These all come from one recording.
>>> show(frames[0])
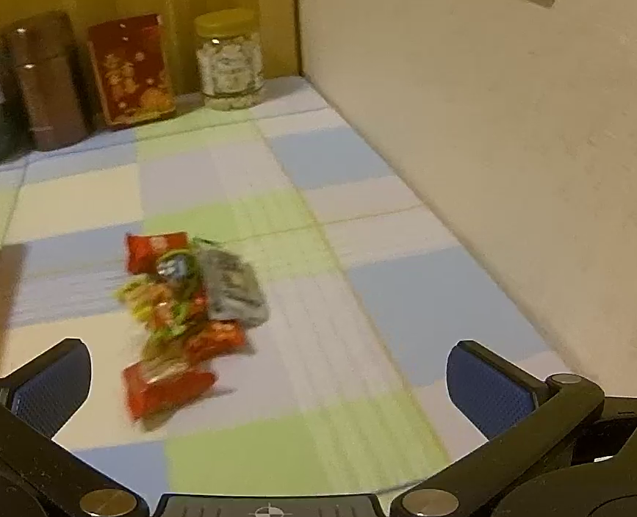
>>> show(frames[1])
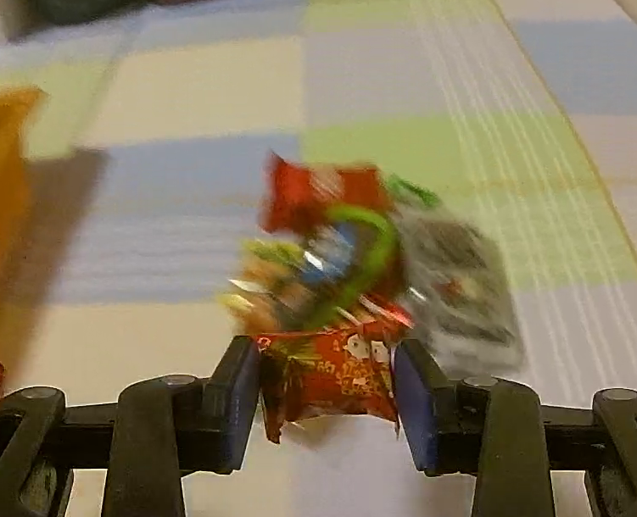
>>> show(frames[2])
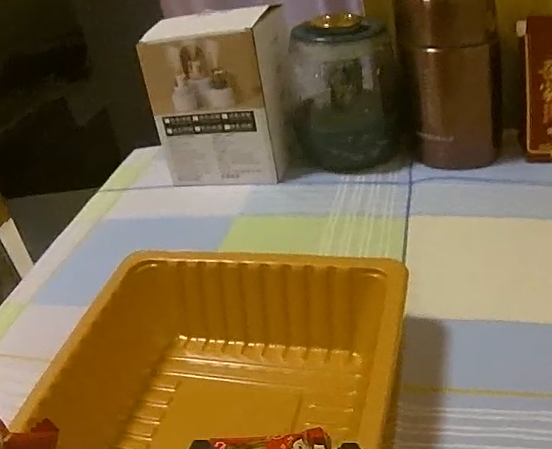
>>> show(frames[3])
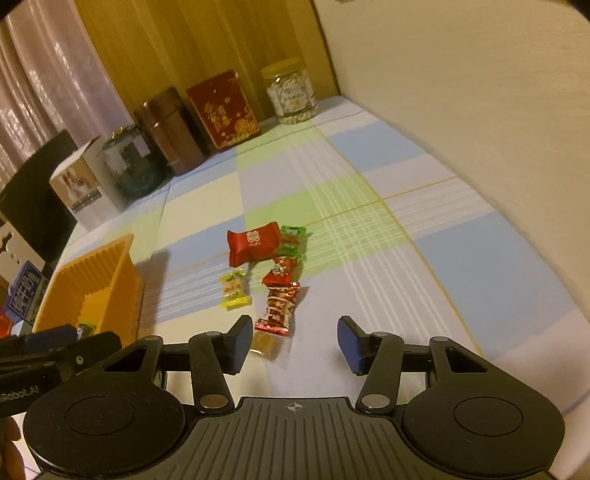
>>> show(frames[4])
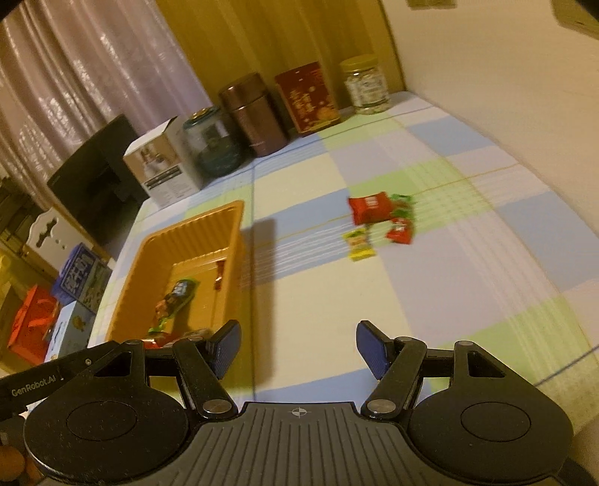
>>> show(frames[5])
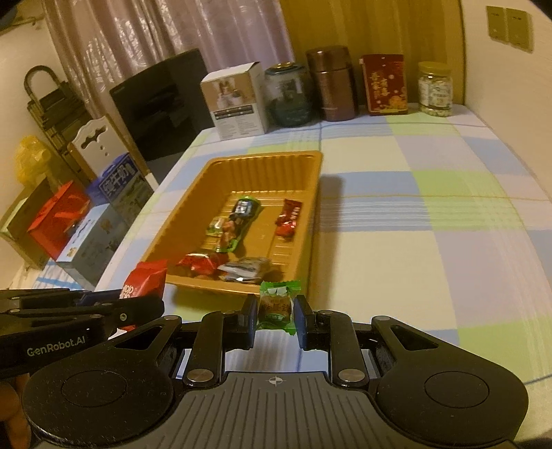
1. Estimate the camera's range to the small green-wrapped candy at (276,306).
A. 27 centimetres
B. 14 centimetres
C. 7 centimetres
B.
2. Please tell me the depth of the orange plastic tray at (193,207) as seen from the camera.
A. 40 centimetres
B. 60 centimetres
A.
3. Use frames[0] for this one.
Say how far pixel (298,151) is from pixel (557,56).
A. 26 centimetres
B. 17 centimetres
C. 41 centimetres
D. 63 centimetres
C.
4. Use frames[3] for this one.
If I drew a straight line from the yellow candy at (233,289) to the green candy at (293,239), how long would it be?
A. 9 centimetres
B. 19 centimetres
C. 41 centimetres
A.
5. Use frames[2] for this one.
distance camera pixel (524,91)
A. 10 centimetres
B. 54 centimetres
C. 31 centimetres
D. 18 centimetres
B.
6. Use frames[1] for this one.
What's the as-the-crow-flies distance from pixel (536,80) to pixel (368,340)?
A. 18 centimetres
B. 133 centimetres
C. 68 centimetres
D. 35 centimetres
D.
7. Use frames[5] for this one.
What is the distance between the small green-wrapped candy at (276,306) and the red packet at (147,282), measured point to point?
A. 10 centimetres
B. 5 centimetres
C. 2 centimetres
A.
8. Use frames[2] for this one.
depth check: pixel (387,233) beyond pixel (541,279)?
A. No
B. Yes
B.
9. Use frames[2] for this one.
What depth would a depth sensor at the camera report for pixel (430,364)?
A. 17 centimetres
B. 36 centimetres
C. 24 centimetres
B.
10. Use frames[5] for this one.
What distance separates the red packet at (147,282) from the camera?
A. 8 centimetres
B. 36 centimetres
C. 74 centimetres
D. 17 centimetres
D.
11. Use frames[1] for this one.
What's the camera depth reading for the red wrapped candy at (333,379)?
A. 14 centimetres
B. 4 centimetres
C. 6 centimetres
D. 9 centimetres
A.
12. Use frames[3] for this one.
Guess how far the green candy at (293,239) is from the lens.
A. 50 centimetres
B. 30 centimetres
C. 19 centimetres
B.
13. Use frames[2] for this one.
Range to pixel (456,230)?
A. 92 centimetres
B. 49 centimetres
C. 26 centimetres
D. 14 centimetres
B.
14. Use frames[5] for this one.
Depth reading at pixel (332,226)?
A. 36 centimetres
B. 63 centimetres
A.
